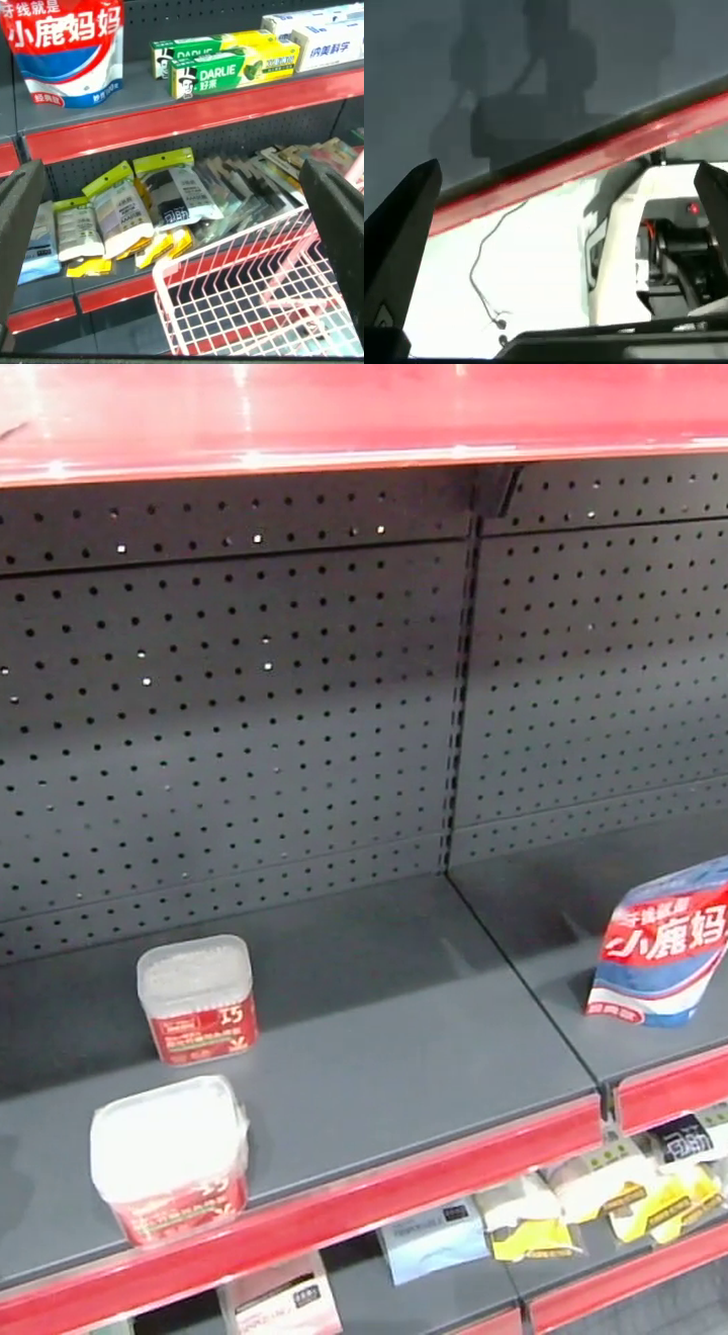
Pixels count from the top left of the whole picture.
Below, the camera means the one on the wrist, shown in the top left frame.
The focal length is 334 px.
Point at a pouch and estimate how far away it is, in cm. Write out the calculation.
Pixel: (66, 51)
Endpoints: (13, 54), (122, 54)
Span in the image = 122 − 13 = 109 px
Actual span ≈ 13.6 cm
Distance from the camera = focal length × actual span ÷ span in the image = 334 × 13.6 ÷ 109 = 41.7 cm
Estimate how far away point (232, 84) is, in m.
0.469
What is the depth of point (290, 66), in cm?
48.9
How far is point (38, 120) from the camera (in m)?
0.425
